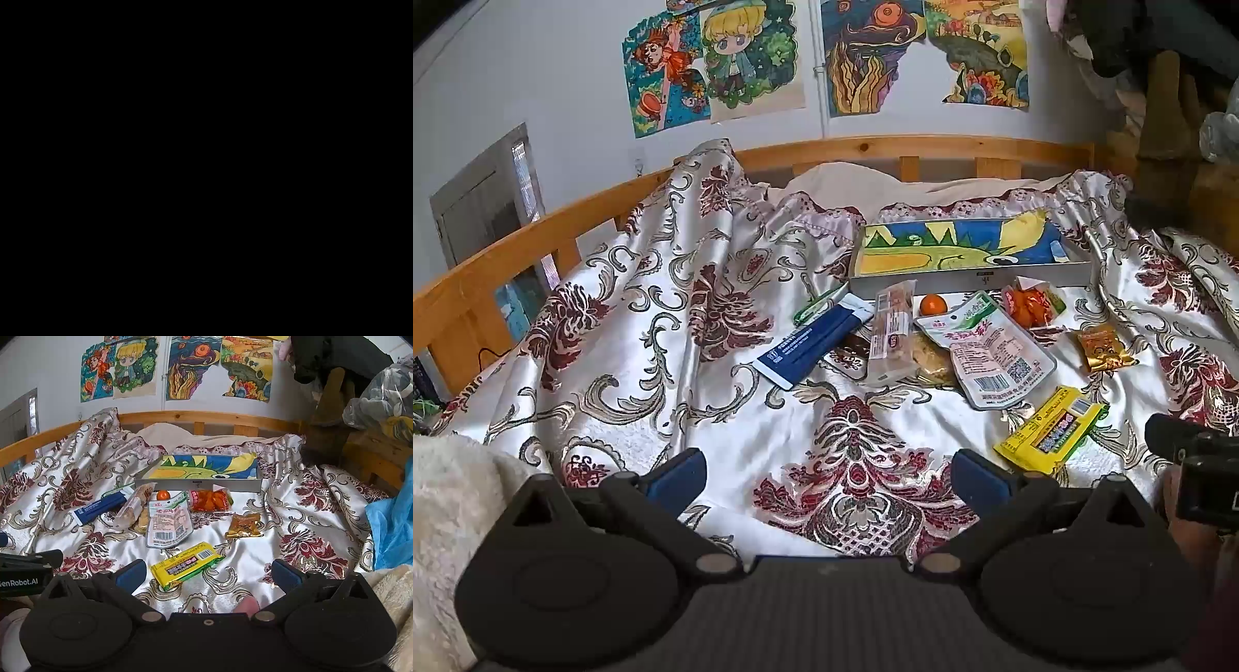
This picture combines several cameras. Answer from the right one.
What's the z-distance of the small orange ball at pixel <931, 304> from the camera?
about 44.1 cm
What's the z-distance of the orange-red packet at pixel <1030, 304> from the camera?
about 42.4 cm
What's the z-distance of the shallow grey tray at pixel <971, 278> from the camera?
about 47.9 cm
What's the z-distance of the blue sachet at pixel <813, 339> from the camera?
about 39.9 cm
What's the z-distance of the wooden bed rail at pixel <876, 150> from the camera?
about 81.7 cm
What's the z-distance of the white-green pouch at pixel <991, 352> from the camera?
about 36.6 cm
